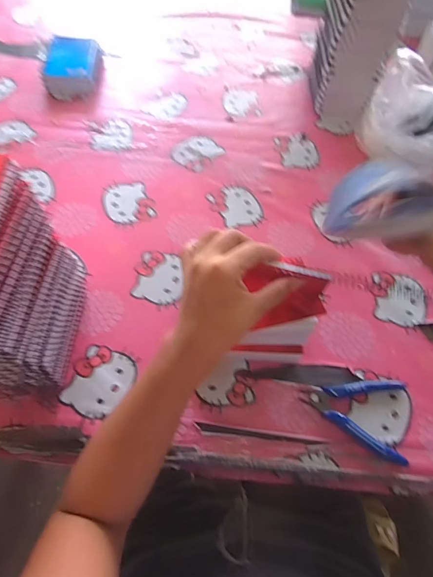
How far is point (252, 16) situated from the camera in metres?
0.826

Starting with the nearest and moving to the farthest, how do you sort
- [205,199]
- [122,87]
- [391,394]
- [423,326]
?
[391,394]
[423,326]
[205,199]
[122,87]

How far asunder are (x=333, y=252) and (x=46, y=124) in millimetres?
531

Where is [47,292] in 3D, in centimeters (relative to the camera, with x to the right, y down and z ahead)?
(-16.5, 0.4, 34.7)

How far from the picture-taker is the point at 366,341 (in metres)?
0.452

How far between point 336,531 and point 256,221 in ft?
1.456

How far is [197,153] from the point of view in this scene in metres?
0.598

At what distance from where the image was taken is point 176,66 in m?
0.720

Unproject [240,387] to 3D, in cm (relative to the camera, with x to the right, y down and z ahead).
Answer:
(2.8, 11.4, 41.7)

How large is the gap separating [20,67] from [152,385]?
72.0 centimetres

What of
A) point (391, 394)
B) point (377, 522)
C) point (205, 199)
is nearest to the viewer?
point (391, 394)

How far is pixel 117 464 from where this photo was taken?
0.305m

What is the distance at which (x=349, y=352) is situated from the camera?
44.3 cm

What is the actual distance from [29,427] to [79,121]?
507 millimetres

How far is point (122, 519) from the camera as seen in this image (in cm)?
31.5

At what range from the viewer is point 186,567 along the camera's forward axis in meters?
0.402

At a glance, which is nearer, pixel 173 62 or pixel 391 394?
pixel 391 394

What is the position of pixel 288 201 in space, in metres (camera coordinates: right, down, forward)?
(0.111, -0.136, 0.555)

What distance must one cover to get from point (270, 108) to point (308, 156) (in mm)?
135

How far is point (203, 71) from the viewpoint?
722 mm

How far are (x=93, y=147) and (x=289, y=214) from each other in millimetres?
345

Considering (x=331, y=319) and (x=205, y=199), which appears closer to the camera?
(x=331, y=319)

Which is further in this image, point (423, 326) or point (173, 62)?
point (173, 62)
